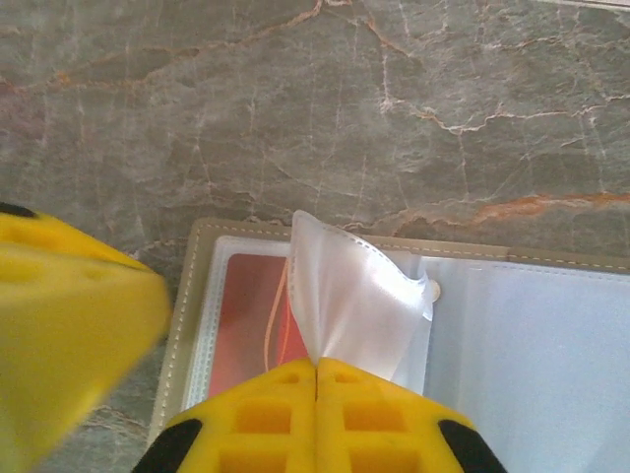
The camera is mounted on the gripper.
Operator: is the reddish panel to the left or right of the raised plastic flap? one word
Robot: left
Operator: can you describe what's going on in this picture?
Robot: a yellow gripper is pinching a clear plastic flap on an open folder-like item with stitched, tan-looking edges. it's lying on a grey, stone-patterned surface with whitish and rusty veins. another yellow gripper part shows up blurry on the left.
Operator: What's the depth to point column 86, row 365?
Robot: About 7.0 cm.
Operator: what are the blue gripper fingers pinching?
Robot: the fingers are actually yellow, and they're pinching a clear plastic flap.
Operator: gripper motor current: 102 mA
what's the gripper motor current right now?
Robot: 102 mA
